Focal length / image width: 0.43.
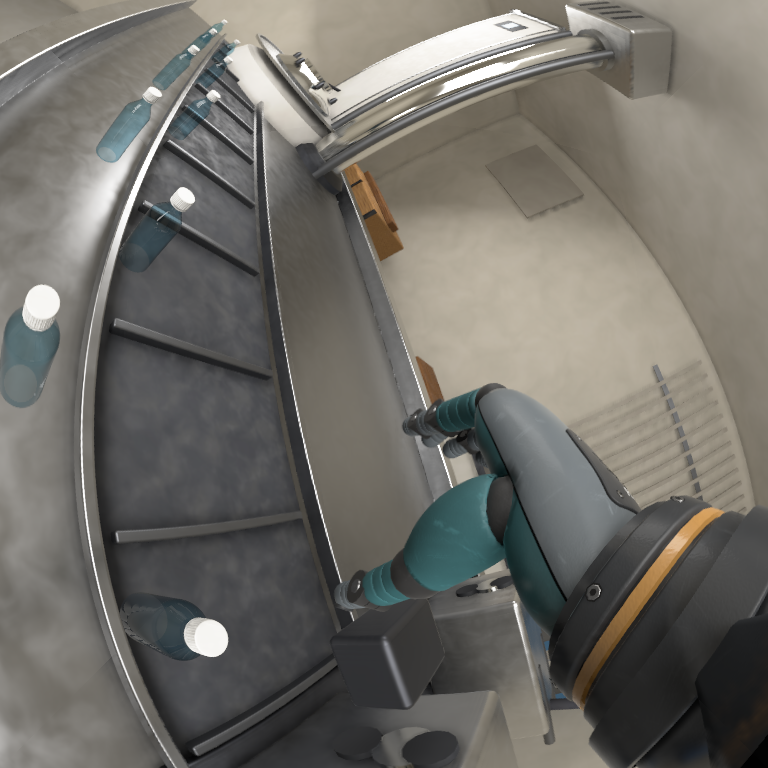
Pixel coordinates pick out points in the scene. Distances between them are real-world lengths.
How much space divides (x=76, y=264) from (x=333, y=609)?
2.297 ft

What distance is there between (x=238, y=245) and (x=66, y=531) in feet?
2.191

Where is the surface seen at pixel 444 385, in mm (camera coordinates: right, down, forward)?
(566, 14, 3079)

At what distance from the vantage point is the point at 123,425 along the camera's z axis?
31.4cm

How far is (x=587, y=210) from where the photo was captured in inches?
106.59

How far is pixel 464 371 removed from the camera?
3.019m

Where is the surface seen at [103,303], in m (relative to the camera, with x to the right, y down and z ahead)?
(-0.339, -0.097, 0.294)

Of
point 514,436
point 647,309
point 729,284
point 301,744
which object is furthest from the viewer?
point 647,309

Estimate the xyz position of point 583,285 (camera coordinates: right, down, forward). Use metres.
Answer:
(1.871, -0.924, 2.642)

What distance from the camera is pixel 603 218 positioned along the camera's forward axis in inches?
103.10

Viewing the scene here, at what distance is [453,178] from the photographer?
3.490 metres

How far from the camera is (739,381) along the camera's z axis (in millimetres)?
1589

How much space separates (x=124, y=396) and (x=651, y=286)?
3.593 meters

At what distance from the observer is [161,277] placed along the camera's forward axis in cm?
44.1

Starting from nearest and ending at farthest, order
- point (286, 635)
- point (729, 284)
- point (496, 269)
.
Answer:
point (286, 635), point (729, 284), point (496, 269)

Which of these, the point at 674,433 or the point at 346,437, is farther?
the point at 674,433

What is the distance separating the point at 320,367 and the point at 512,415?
0.763m

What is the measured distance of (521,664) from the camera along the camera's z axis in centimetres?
49.4

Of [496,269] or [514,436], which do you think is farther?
[496,269]

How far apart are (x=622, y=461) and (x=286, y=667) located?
9.404 feet

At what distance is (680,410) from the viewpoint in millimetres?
2057

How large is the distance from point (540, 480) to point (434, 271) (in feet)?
11.578

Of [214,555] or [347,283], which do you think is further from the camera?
[347,283]
